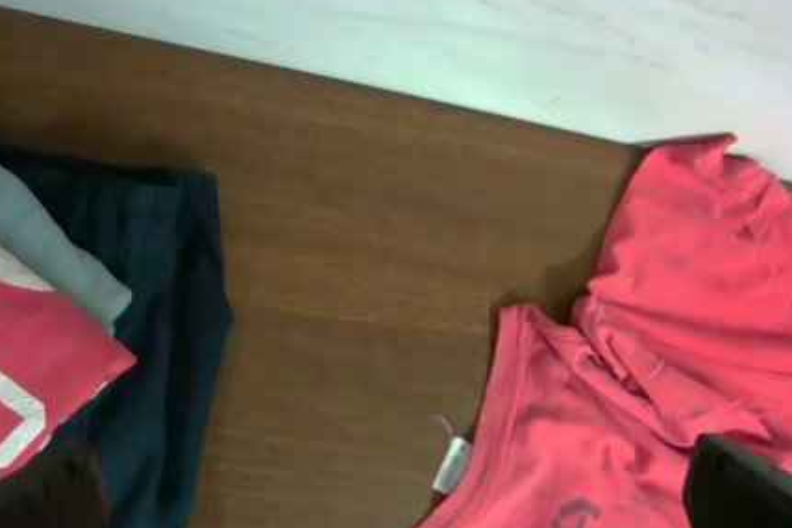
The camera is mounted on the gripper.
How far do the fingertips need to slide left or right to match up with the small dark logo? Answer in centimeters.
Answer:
right: 10.1
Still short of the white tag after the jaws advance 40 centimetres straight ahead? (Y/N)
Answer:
N
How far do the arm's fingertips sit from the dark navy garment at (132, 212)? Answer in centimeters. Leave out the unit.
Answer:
23.5
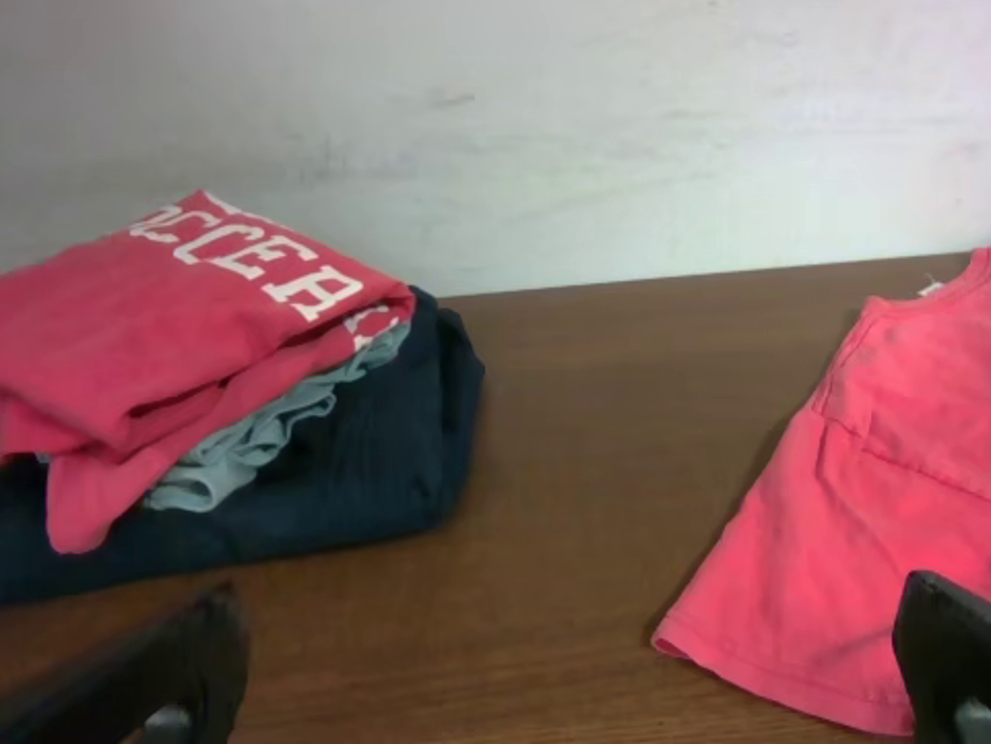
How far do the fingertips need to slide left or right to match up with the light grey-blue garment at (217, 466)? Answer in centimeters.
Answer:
left: 17.0
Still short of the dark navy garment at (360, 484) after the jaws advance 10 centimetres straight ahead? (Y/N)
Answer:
Y
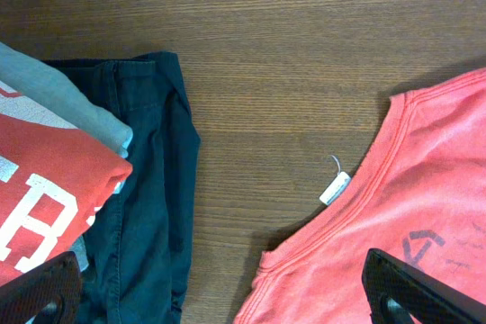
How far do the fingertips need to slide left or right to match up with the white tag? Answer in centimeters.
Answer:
right: 10.1
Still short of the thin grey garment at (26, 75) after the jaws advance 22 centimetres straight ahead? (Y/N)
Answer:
N
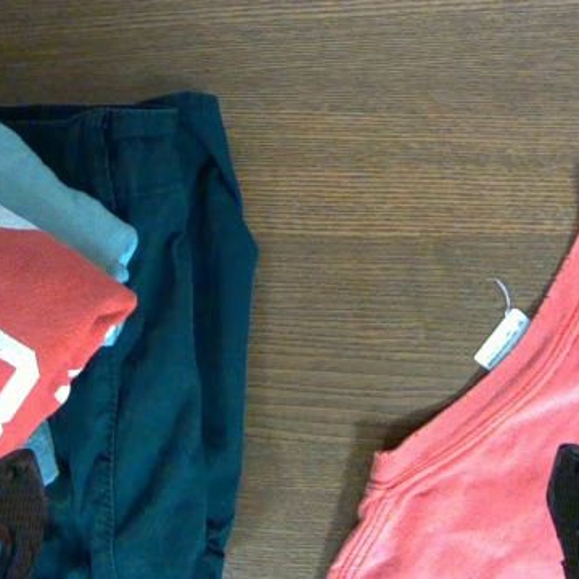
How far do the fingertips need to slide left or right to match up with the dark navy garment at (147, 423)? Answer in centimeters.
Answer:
left: 6.6
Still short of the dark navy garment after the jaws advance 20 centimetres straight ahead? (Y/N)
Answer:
N
